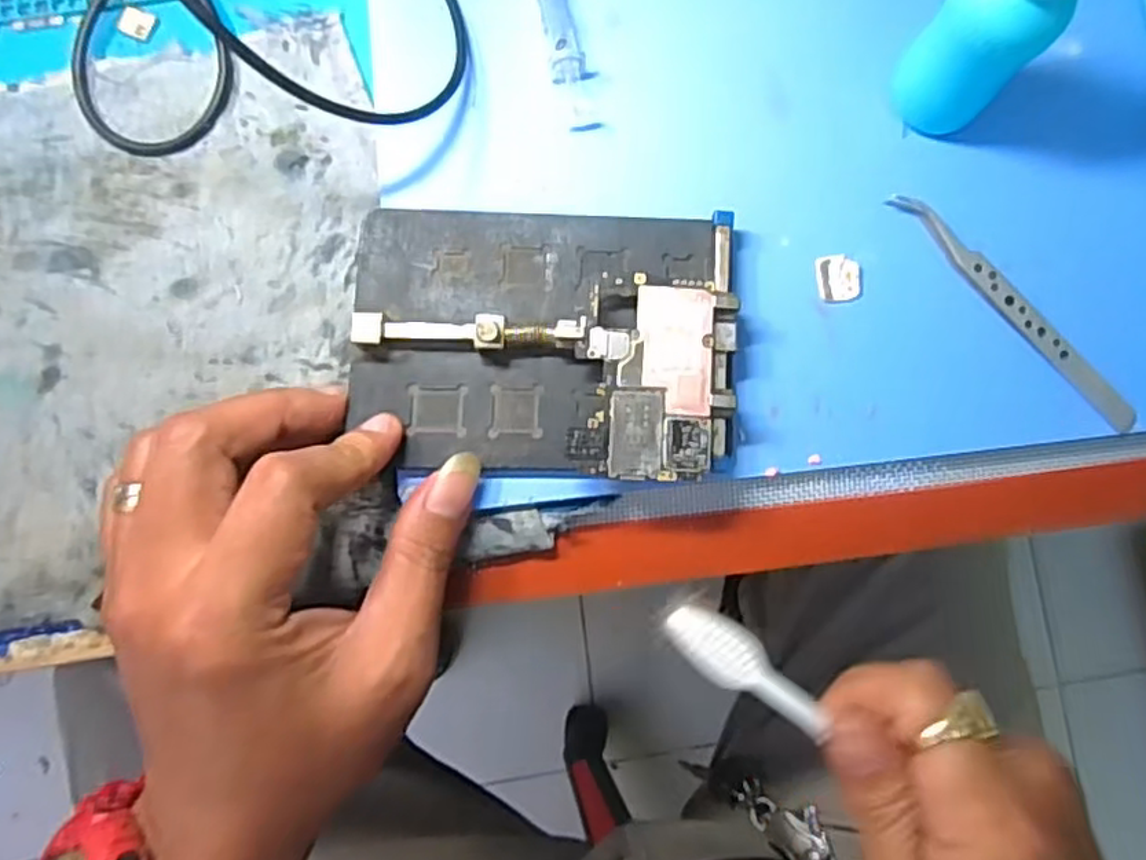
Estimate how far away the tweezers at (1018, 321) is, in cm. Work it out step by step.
Edge pixels: (897, 195), (1133, 430)
Actual size across the line of sight: about 12.1 cm
Size in the image = sqrt((1133 - 897)^2 + (430 - 195)^2) = 333 px
Focal length: about 810 px
Depth = focal length * actual size / size in the image = 810 * 12.1 / 333 = 29.4 cm
